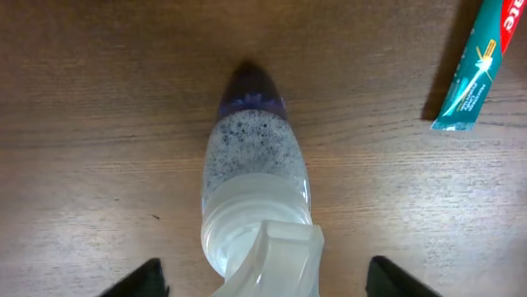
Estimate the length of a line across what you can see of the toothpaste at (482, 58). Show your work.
Physical size ≈ 2.4 cm
Opposite edges: (464, 51), (499, 65)
Size in the image = sqrt((499 - 464)^2 + (65 - 51)^2) = 38 px
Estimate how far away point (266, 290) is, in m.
0.07
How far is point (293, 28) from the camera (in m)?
0.20
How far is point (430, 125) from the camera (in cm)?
23.3
